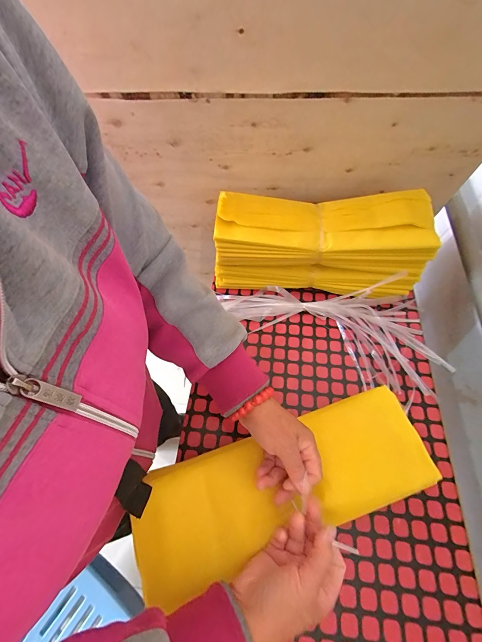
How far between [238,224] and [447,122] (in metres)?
0.390

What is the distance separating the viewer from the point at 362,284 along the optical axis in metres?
0.540

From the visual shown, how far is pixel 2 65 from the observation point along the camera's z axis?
14.4 cm

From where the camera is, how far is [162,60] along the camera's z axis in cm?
37.4

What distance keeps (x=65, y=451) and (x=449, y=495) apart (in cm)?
50.1

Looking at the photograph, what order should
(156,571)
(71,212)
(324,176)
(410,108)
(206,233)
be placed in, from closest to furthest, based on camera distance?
(71,212) < (156,571) < (410,108) < (324,176) < (206,233)

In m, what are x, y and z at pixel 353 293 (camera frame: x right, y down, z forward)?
(0.213, -0.053, 0.537)

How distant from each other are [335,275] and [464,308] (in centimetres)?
38.2

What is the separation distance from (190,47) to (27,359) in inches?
16.57

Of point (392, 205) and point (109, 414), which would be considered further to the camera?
point (392, 205)

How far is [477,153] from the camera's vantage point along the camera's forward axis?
53.1 centimetres

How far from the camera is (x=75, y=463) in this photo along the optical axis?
0.177 metres

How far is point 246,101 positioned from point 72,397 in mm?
454

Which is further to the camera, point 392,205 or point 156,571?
point 392,205

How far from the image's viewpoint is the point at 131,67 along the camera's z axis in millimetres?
383

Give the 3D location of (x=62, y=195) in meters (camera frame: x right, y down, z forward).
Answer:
(-0.109, -0.077, 0.174)

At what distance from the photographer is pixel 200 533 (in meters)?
0.314

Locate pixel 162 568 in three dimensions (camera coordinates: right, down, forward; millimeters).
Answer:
(-81, 257, 295)

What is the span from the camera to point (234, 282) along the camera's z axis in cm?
54.8

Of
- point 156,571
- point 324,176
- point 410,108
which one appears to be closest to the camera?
point 156,571

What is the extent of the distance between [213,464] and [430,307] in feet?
2.240

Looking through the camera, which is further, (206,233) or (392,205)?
(206,233)

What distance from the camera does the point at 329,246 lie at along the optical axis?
468 millimetres
